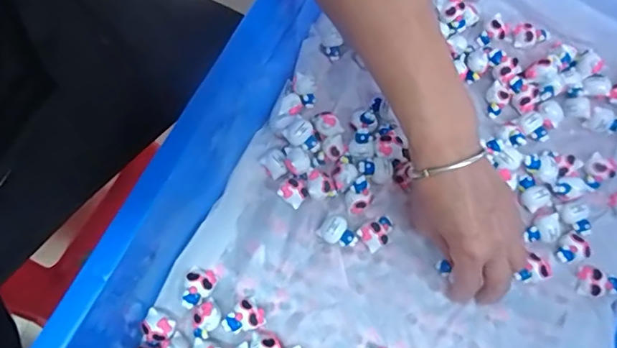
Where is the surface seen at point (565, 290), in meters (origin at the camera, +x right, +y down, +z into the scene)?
(0.226, 0.102, 0.417)

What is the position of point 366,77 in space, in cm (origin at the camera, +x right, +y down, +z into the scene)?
(6.0, -9.9, 48.9)

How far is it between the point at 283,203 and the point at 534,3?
13.45 inches

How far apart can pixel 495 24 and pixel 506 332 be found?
30.6cm

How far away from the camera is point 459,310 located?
1.334ft

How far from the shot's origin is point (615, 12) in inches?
18.97

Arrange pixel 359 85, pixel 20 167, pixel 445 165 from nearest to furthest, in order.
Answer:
pixel 445 165 < pixel 20 167 < pixel 359 85

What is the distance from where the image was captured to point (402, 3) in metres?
0.306

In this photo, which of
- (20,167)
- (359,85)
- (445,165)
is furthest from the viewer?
(359,85)

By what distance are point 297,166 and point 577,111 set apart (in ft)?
0.927

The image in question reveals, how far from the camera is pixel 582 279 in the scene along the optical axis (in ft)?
1.365

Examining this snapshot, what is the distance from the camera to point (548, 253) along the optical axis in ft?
1.377

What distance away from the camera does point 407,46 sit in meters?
0.316

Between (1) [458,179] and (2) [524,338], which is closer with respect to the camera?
(1) [458,179]

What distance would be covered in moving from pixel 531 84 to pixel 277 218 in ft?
0.919

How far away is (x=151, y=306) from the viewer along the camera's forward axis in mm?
389

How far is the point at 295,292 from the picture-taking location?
413mm

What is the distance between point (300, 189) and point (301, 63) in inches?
5.05

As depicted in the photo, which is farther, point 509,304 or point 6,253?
point 509,304

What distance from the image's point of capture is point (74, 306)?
0.288 metres

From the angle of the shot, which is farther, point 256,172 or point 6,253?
point 256,172

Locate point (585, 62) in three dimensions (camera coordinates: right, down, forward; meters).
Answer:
(0.278, -0.111, 0.476)
